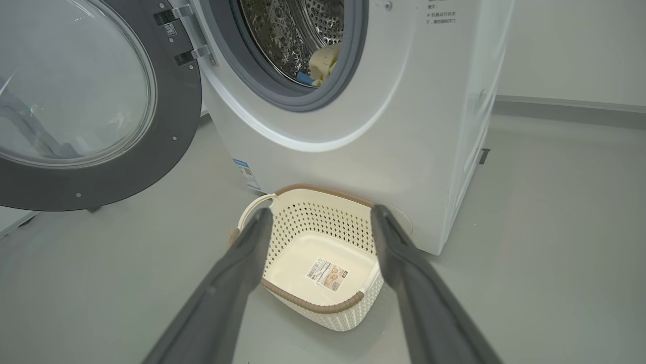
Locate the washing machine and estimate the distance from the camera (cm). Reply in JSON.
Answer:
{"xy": [404, 127], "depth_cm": 33.3}

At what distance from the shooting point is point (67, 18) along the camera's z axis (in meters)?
0.32

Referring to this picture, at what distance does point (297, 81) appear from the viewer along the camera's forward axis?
20.54 inches

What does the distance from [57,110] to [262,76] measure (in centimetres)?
32.2

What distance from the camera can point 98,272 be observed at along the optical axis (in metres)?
0.65

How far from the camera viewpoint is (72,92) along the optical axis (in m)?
0.36

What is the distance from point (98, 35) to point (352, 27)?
375 millimetres

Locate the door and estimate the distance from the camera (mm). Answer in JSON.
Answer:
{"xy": [76, 101], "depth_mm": 362}

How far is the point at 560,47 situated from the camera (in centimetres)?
63.4

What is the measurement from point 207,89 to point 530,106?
3.146 feet

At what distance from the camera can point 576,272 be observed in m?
0.42

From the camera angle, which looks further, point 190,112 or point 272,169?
point 272,169

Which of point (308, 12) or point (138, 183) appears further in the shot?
point (308, 12)

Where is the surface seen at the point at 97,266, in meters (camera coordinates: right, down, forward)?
(-0.625, 0.241, 0.671)

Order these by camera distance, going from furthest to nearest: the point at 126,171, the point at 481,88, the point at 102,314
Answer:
the point at 102,314, the point at 126,171, the point at 481,88

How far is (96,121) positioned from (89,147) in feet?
0.14

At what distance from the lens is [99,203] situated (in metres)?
0.46

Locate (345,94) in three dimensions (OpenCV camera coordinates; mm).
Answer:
(38, -130, 378)

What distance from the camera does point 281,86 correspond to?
485mm
